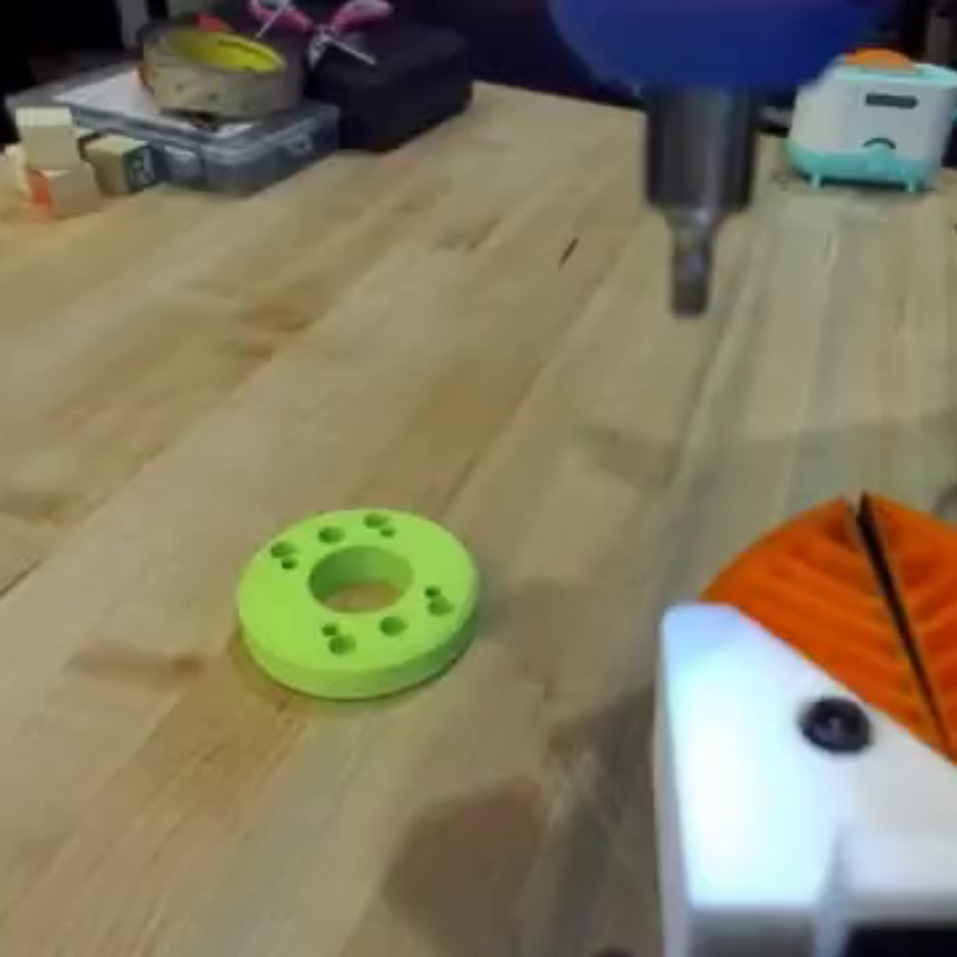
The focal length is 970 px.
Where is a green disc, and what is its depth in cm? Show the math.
Position in the image: (357, 588)
Edges: (237, 604), (474, 604)
Span in pixels = 474 - 237 = 237 px
Physical span ≈ 8.5 cm
Depth = focal length * physical span / span in pixels = 970 * 8.5 / 237 = 34.8 cm
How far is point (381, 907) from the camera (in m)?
0.286
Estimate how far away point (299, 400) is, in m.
0.489
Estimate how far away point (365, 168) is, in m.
0.744
